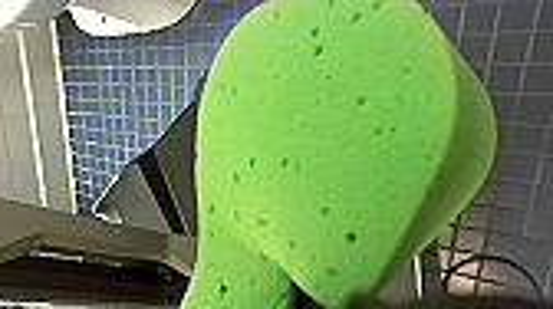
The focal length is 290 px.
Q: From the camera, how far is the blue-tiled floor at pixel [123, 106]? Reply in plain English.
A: Close to 91.9 cm.
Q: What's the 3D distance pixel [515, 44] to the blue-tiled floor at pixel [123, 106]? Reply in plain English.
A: Close to 98.6 cm.
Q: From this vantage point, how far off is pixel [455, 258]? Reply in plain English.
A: Its depth is about 59.3 cm.
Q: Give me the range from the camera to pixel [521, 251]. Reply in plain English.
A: 53.9 cm from the camera.
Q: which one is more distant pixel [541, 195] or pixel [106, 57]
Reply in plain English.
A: That's pixel [106, 57].
